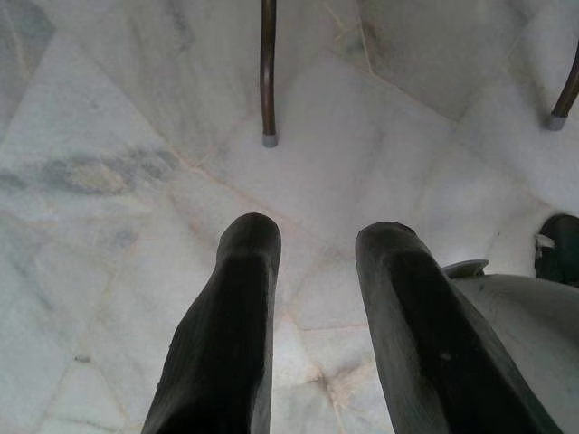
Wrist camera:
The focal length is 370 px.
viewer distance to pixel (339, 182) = 62 centimetres
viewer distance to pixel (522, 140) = 58 centimetres
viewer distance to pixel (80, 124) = 66 centimetres
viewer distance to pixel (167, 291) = 66 centimetres
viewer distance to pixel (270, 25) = 49 centimetres
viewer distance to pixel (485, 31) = 58 centimetres
